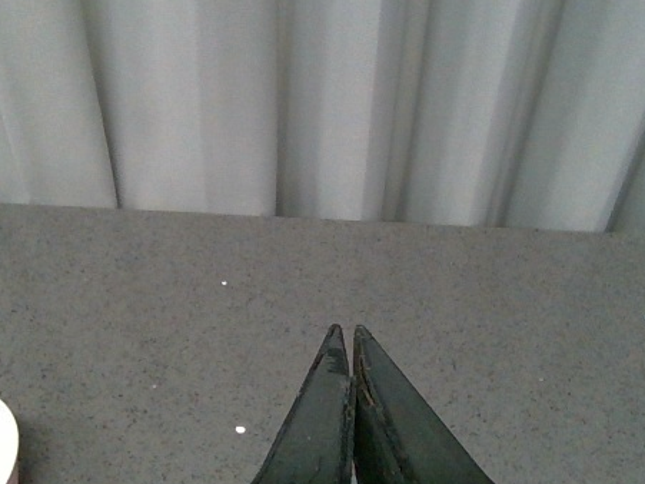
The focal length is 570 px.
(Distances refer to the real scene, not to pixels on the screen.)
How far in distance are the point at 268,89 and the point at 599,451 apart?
1.312 ft

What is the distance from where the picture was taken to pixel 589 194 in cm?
61.7

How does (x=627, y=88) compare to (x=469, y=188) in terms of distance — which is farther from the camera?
(x=469, y=188)

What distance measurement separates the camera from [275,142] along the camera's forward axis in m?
0.583

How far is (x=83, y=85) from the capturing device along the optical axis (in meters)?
0.517

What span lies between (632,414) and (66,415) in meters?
0.408

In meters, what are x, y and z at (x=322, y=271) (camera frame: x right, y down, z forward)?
(-0.001, 0.027, 0.541)

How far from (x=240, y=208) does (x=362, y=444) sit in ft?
1.762

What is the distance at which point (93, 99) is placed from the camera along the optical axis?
1.740 feet

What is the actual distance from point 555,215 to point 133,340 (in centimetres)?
46.7

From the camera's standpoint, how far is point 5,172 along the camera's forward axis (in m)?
0.588

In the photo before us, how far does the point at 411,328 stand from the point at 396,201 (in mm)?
205

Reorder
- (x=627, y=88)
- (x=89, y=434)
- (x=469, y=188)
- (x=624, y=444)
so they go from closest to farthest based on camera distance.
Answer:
(x=89, y=434)
(x=624, y=444)
(x=627, y=88)
(x=469, y=188)

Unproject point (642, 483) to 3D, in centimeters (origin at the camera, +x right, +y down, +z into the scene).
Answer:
(20.7, 15.6, 38.9)

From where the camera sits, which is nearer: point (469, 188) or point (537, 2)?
point (537, 2)

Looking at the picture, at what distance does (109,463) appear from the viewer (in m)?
0.371

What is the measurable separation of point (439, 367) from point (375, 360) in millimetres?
382

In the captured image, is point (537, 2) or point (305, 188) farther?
point (305, 188)

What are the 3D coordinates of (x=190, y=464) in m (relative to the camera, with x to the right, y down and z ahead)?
(-0.086, 0.145, 0.375)

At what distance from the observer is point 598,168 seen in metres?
0.598

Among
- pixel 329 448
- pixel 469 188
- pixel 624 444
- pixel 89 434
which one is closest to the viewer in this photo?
pixel 329 448

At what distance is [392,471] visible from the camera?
0.072m

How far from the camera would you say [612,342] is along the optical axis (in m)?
0.491
